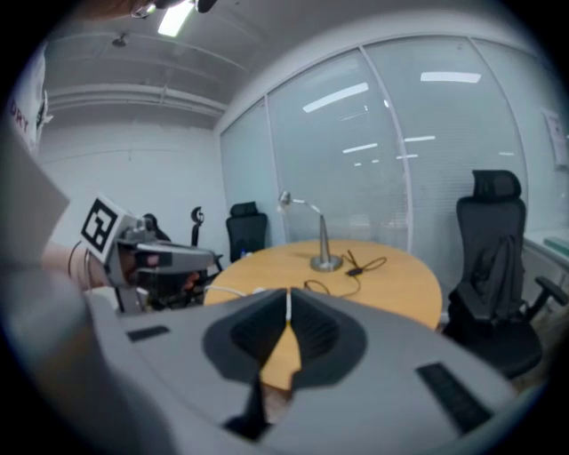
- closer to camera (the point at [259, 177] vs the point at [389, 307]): The point at [389, 307]
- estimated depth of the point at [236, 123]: 156 centimetres
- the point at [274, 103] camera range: 115 centimetres
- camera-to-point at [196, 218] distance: 137 centimetres
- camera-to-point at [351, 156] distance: 87 centimetres
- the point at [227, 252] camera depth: 201 centimetres
